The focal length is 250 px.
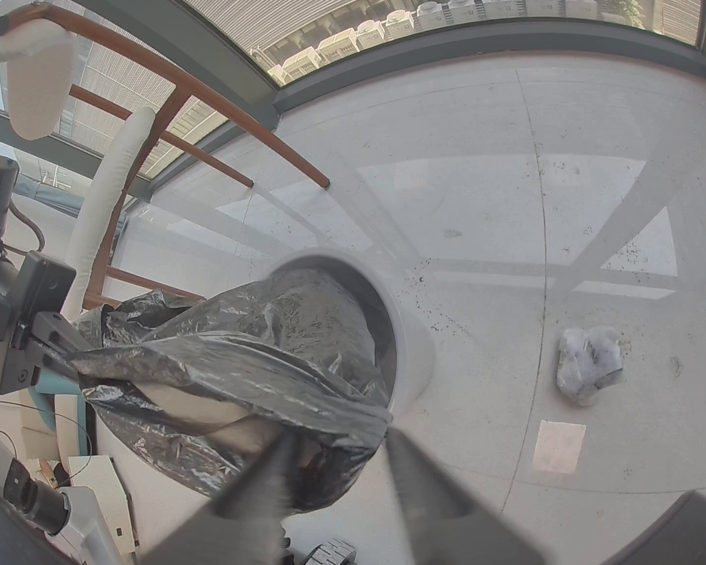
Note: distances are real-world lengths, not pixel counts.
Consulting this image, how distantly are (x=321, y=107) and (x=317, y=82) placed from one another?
0.087 m

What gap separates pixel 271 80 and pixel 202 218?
0.605m

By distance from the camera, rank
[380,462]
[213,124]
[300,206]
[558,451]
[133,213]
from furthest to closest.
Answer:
[133,213], [213,124], [300,206], [380,462], [558,451]

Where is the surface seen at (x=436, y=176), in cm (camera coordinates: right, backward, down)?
(17.1, -48.8, -21.8)

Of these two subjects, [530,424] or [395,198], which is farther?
[395,198]

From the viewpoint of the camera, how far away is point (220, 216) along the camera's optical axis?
2.833 ft

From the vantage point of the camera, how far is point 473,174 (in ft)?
1.479

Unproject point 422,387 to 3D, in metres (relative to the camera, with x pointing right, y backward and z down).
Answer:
(0.120, -0.402, 0.177)

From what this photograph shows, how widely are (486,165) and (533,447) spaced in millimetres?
501

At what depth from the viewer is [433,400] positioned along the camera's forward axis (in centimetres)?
38.8

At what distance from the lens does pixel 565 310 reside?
32.4 centimetres

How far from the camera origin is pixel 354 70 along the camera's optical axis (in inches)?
25.06

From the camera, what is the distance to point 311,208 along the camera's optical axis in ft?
2.087

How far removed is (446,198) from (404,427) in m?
0.431

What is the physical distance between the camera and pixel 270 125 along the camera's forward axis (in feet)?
2.716

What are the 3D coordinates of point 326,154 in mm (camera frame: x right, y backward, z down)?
(-72, -664, -356)

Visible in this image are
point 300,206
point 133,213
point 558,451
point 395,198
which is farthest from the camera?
point 133,213

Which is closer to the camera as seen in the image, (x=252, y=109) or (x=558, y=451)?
(x=558, y=451)

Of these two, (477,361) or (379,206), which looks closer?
(477,361)

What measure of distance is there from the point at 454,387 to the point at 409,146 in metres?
0.507

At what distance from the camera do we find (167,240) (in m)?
1.121

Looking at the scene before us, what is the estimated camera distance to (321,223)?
23.82 inches

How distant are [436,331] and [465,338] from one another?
0.049m
